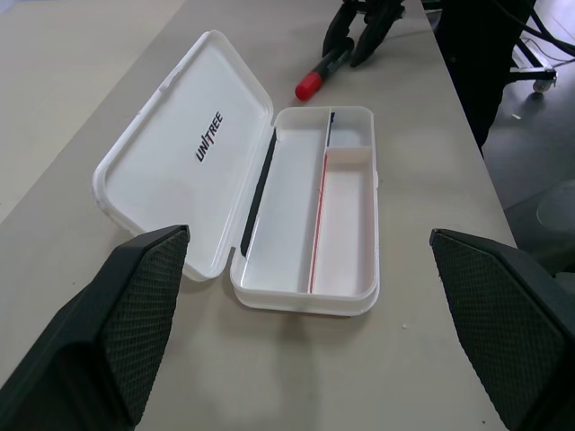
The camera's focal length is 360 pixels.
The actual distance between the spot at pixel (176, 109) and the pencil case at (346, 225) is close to 141 millimeters.
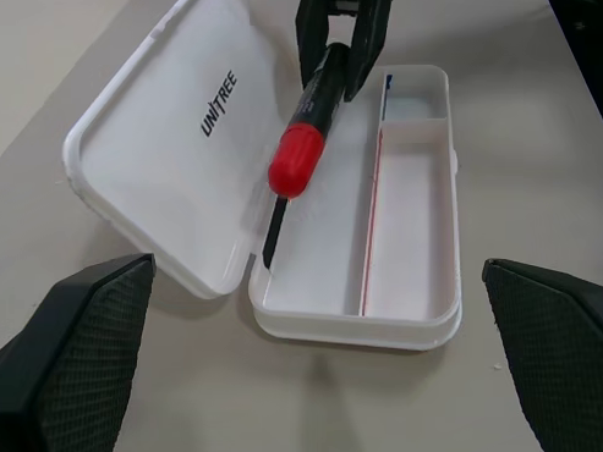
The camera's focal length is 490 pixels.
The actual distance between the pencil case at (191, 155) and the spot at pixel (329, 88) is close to 74 millimeters.
